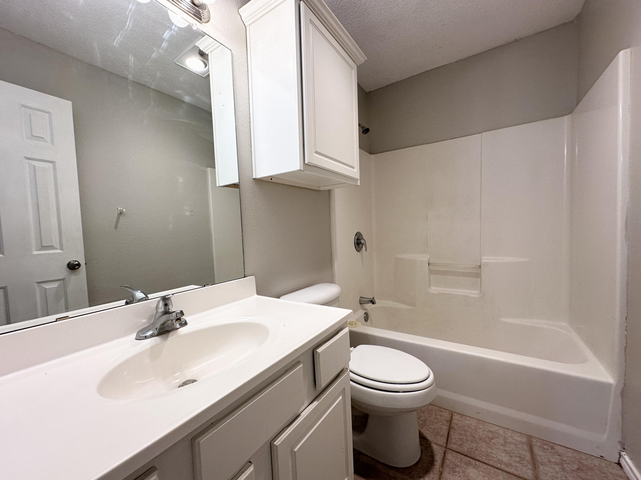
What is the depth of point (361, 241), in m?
2.238
